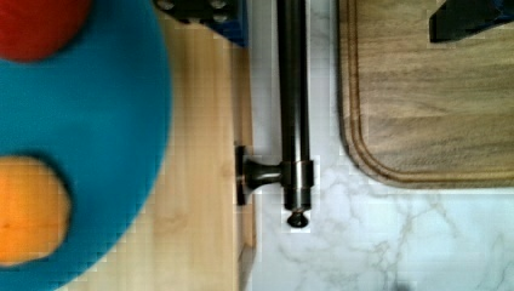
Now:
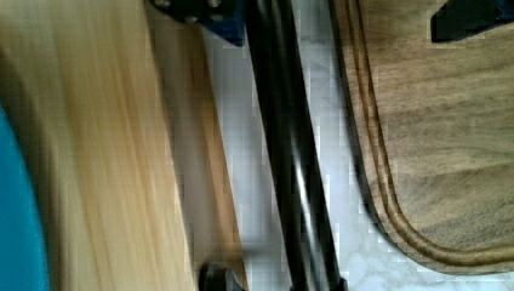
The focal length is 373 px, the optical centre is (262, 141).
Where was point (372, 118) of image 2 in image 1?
[353, 74]
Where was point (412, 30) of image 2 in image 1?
[390, 16]
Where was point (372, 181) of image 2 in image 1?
[346, 117]
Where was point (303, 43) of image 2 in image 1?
[314, 16]
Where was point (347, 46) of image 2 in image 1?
[343, 22]
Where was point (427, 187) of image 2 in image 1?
[383, 125]
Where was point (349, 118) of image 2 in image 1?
[338, 73]
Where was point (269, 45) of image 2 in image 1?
[287, 12]
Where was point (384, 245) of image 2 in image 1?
[350, 164]
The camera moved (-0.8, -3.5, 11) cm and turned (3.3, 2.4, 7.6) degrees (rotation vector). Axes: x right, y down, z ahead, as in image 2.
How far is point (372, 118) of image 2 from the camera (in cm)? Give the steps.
Match in image 1: (353, 74)
Lens distortion: small
Without the rotation = (353, 74) rotated by (-3.3, -2.4, -7.6) degrees = (328, 86)
Parallax in x = 328 - 372 = -44 px
Pixels from centre = 328 - 262 = 66 px
Depth = (focal length * move right - pixels from centre * move ahead) / parallax = (373 * (-0.8) - 66 * 11) / (-44) = (-298.4 - 726) / (-44) = -1024.4 / (-44) = 23.3 cm
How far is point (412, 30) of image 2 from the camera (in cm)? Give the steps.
Match in image 1: (390, 16)
Lens distortion: small
Without the rotation = (390, 16) rotated by (-3.3, -2.4, -7.6) degrees = (355, 27)
Parallax in x = 355 - 412 = -57 px
Pixels from centre = 355 - 262 = 93 px
Depth = (focal length * move right - pixels from centre * move ahead) / parallax = (373 * (-0.8) - 93 * 11) / (-57) = (-298.4 - 1023) / (-57) = -1321.4 / (-57) = 23.2 cm
